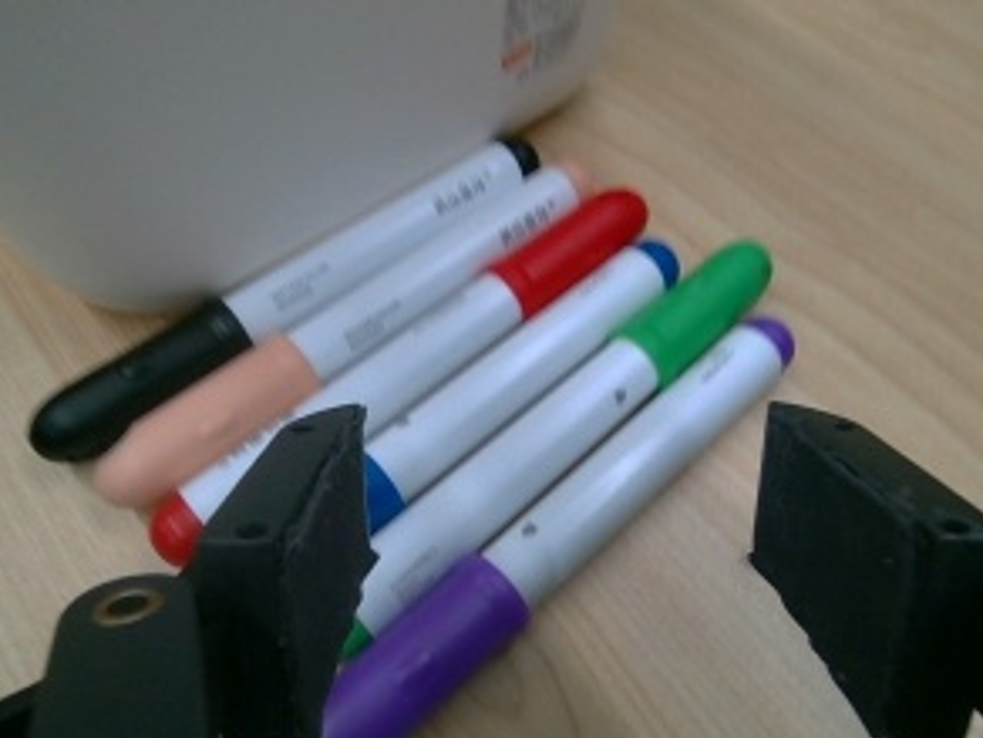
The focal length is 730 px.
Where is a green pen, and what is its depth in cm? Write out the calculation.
Position in the image: (472, 500)
Opposite edges: (522, 414), (568, 468)
Size in the image = sqrt((568 - 522)^2 + (468 - 414)^2) = 71 px
Actual size: about 1.4 cm
Depth = focal length * actual size / size in the image = 730 * 1.4 / 71 = 14.4 cm
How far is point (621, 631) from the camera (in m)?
0.146
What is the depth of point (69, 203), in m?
0.130
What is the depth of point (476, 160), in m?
0.184
